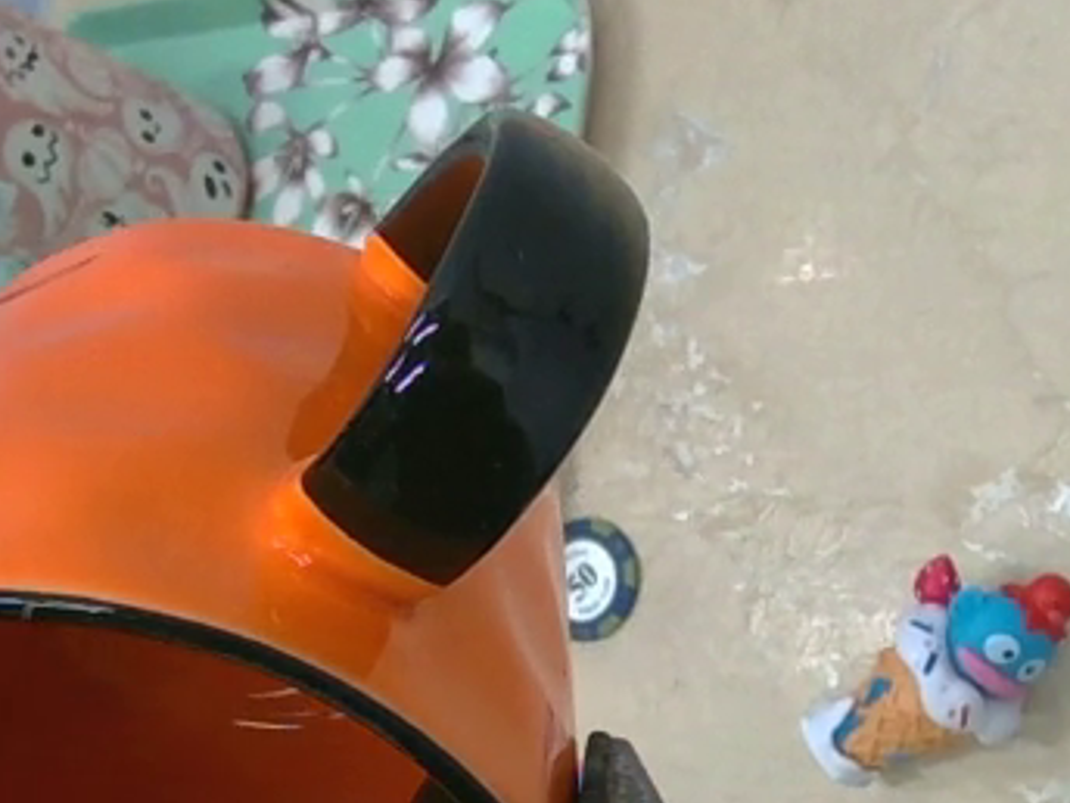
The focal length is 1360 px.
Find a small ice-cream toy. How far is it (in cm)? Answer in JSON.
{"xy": [944, 695], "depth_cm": 33.4}
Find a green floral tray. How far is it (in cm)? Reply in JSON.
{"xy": [356, 54], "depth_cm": 50.7}
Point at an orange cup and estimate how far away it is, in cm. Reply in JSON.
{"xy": [73, 695], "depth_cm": 16.1}
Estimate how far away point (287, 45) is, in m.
0.528
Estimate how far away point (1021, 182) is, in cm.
36.8
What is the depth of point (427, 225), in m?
0.141
